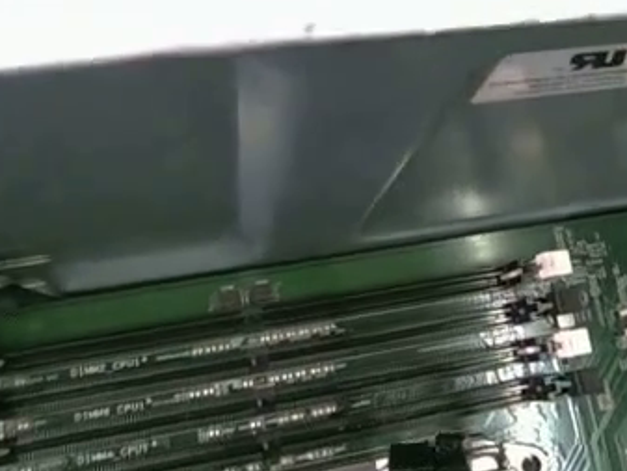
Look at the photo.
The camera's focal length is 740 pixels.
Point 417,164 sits 0.128 m from the camera.
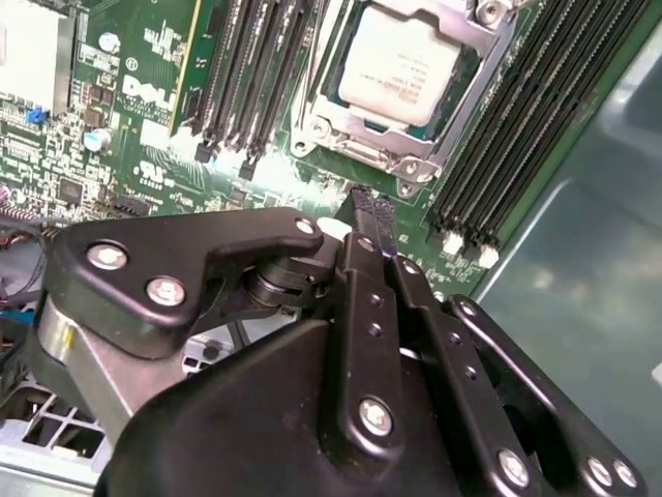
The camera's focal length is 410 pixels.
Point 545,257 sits 0.189 m from the camera.
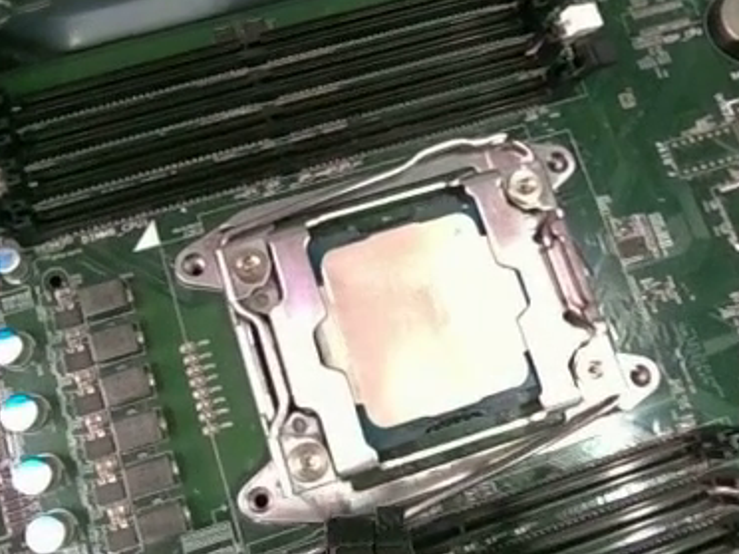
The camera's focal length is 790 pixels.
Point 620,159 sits 0.205 m from the camera.
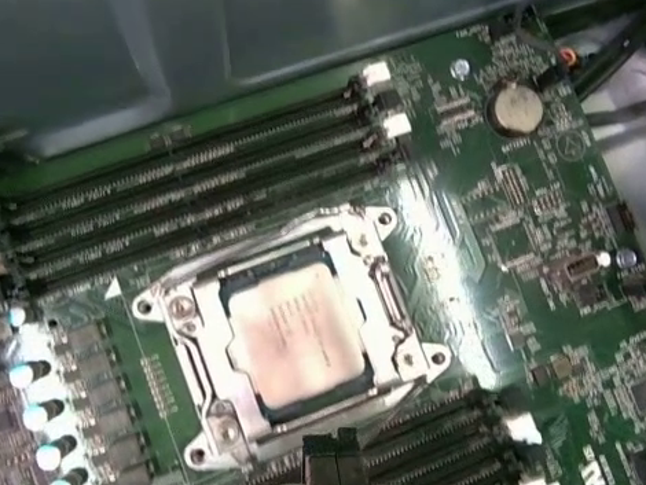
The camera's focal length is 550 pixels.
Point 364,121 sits 0.207 m from the camera.
